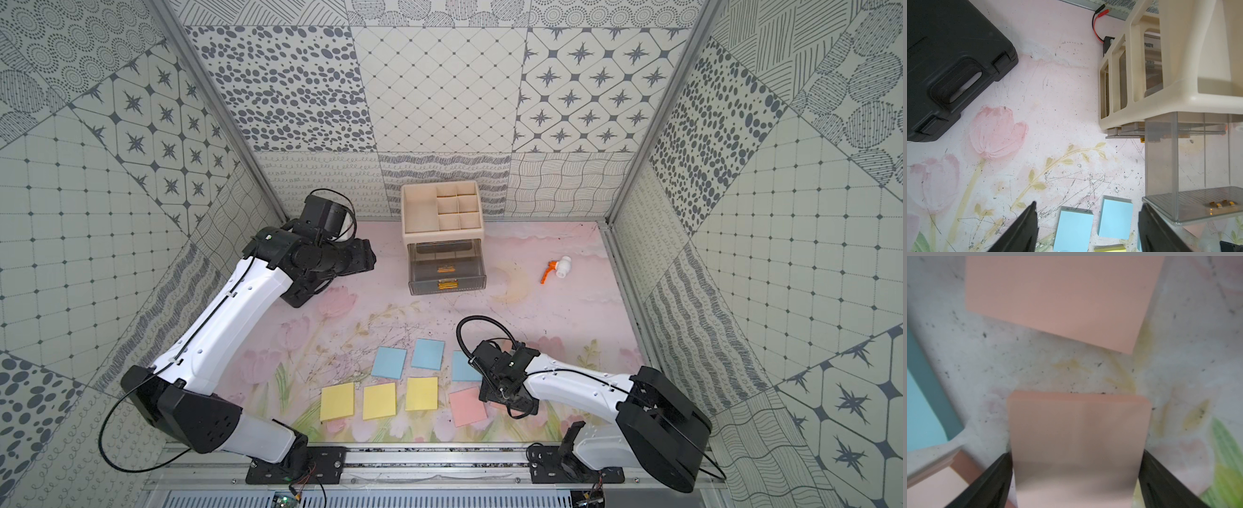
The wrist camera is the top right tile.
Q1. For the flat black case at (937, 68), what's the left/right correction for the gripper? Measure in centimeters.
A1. Left by 25.3 cm

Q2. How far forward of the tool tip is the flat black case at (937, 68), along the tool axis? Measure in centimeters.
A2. Around 20.2 cm

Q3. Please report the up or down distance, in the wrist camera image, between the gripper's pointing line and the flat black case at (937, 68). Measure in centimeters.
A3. Up by 6.0 cm

